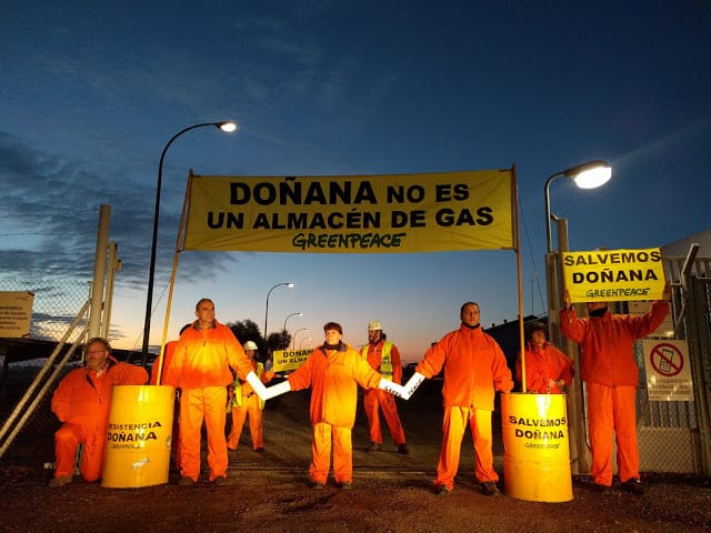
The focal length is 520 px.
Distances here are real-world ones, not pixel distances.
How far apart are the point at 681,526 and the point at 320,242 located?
15.4 feet

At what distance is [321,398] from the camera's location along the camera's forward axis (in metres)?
5.66

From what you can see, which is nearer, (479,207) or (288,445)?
(479,207)

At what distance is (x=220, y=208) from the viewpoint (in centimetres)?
682

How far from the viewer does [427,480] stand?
6117mm

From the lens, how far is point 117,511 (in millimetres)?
4742

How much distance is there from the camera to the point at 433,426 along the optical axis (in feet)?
42.1

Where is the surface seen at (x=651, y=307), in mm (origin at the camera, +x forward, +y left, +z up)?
(6391, -3671, -503)

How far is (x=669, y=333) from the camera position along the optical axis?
6.80 metres

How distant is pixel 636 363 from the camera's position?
21.2 ft

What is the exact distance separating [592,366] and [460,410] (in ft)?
5.60

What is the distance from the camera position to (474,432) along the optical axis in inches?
218

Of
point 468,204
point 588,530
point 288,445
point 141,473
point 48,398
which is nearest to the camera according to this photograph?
point 588,530

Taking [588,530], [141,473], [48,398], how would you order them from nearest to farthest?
[588,530] → [141,473] → [48,398]

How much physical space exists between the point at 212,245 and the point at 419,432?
7111 mm

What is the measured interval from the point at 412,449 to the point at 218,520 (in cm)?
500

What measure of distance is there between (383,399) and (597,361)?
3738 mm

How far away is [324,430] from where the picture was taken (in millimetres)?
5625

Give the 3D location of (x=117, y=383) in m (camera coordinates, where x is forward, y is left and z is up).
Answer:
(6.12, 2.83, -1.39)

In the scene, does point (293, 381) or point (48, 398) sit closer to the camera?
point (293, 381)

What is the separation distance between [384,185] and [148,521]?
4.52 meters

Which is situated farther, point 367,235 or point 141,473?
point 367,235

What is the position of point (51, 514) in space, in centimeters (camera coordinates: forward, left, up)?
(466, 275, -225)
